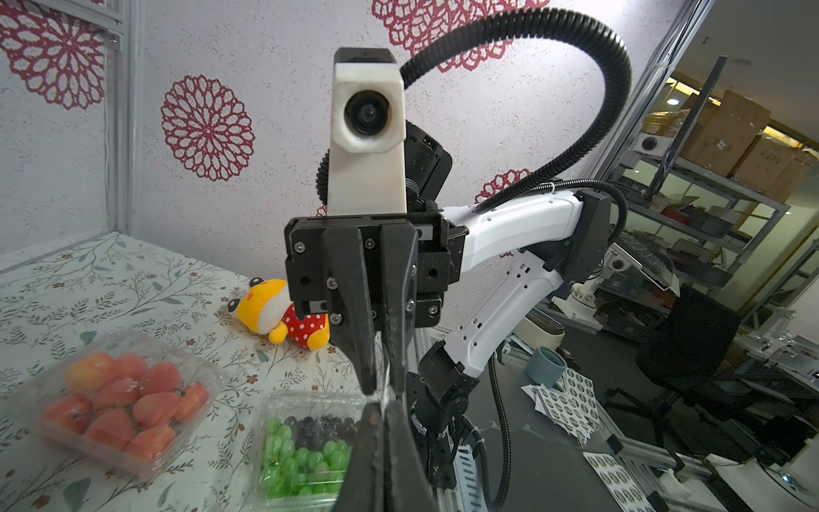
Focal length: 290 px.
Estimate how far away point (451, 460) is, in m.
0.448
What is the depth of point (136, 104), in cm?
61.0
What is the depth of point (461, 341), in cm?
43.8
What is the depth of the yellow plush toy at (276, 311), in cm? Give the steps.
Physical size ~ 17.0 cm
Opposite edges: (249, 291), (323, 346)
Size in the image = sqrt((323 - 249)**2 + (346 - 291)**2) = 92 px
Depth = focal length * physical size / size in the image = 290 * 17.0 / 92 = 53.6 cm
